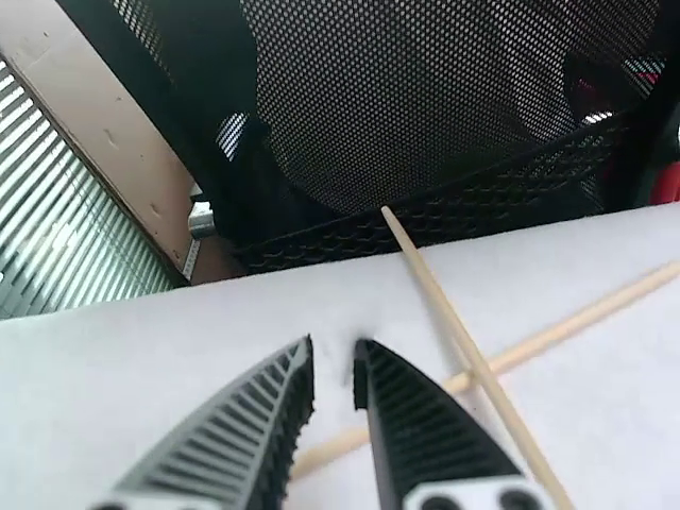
I'm trying to figure out if pixel (582, 245) or pixel (158, 268) is closer to the camera. Which?

pixel (582, 245)

Pixel (66, 141) or pixel (506, 368), which one's closer?

pixel (506, 368)

Could you estimate how much farther pixel (66, 139) is from the camera than pixel (431, 362) (millimeters)?

around 547 mm

does the camera sit more than 2000 mm from pixel (63, 70)
Write 1 for yes and 0 for no.

0

